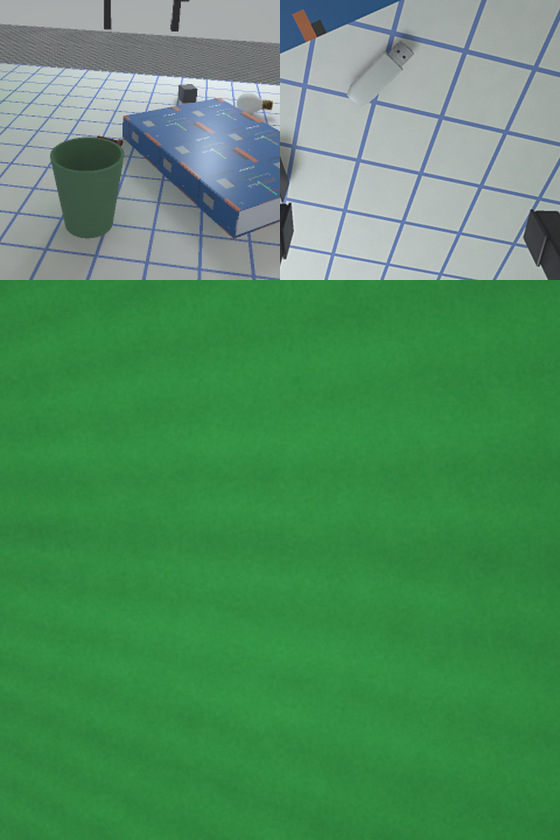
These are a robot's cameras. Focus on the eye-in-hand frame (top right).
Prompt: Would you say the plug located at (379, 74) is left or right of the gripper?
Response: Confirmed: left.

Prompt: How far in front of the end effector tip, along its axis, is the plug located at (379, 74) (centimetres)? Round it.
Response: Something like 13 centimetres.

